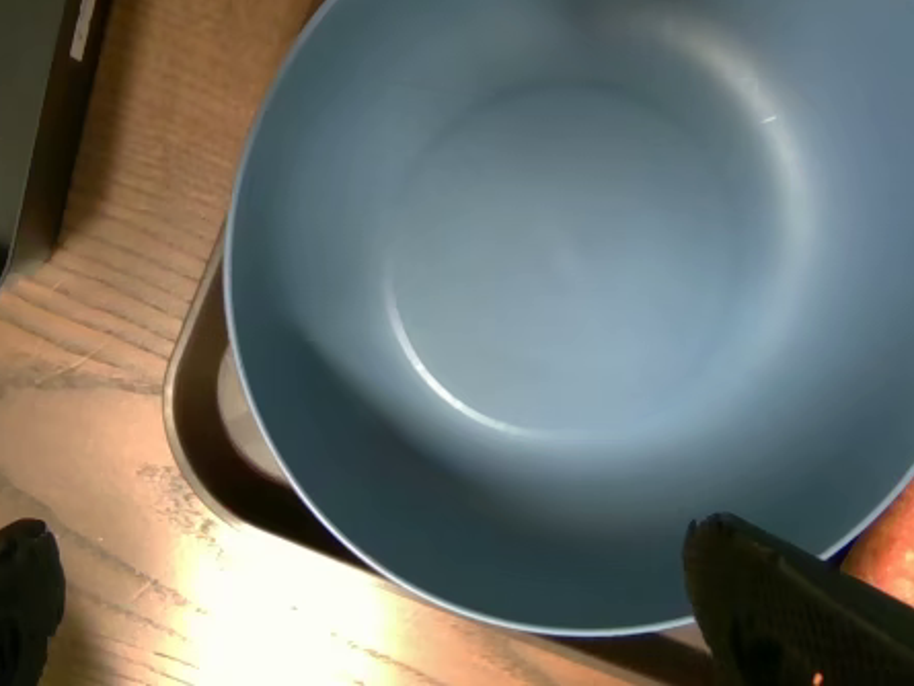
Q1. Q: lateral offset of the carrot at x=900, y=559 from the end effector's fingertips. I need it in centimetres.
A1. right 17.5 cm

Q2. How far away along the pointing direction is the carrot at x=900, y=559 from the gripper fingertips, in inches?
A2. 3.5 in

